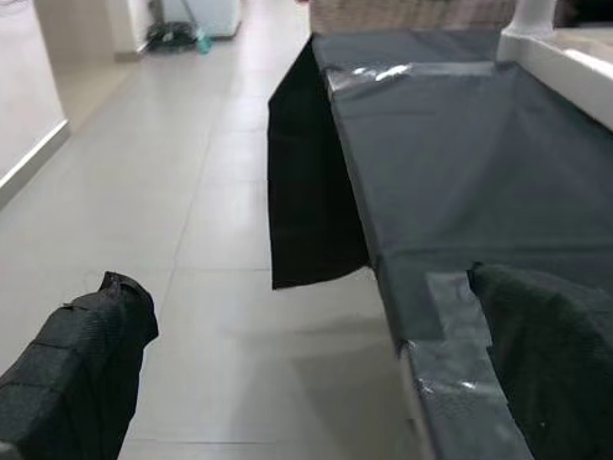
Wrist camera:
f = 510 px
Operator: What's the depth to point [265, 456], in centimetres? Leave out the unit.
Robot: 85.5
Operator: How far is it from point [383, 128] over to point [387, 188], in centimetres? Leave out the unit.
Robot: 9.9
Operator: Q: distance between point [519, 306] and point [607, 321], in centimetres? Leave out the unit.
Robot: 1.6
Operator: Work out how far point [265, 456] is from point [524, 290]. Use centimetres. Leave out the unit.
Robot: 86.2
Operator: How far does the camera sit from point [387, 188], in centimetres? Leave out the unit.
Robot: 34.8
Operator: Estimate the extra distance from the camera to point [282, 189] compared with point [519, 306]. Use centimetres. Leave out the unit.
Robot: 81.4
